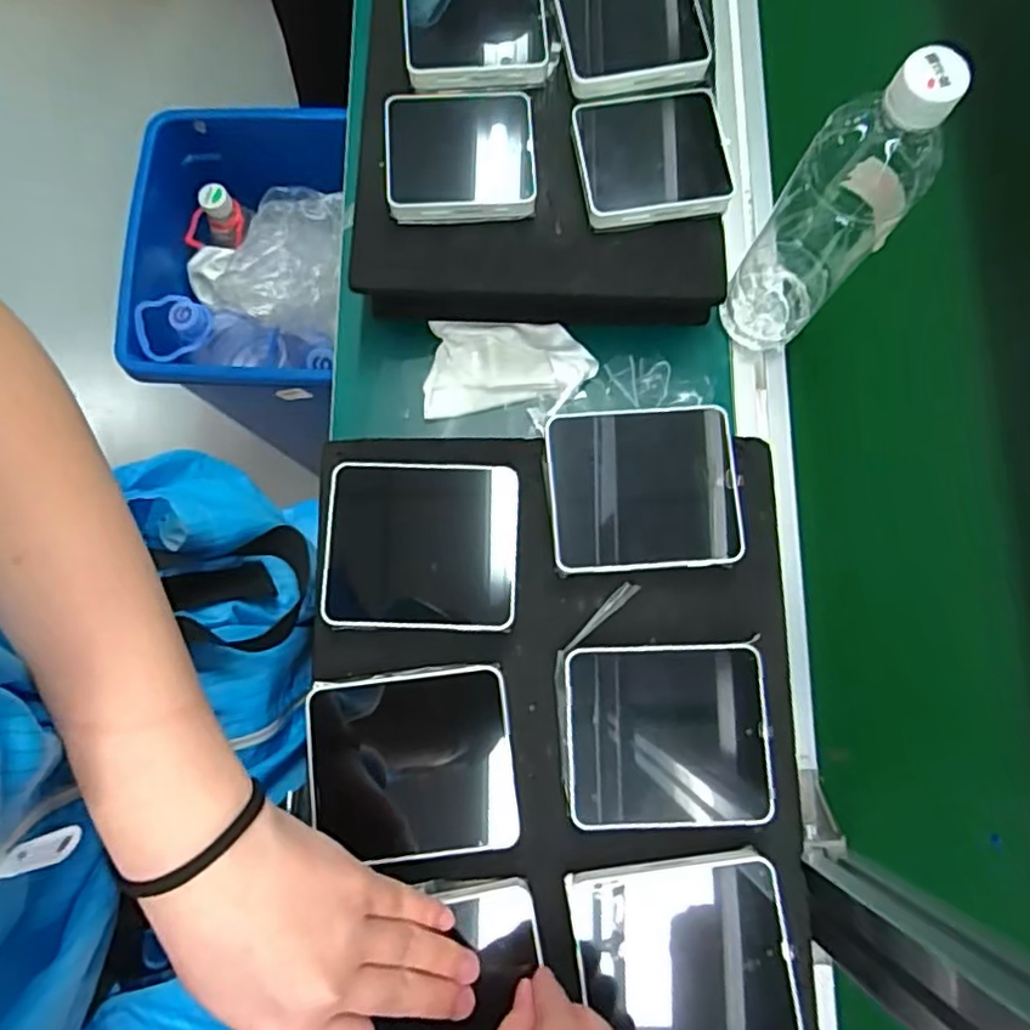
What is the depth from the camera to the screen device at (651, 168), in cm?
46.5
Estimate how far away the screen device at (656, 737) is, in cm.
33.9
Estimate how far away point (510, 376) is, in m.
0.504
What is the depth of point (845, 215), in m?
0.384
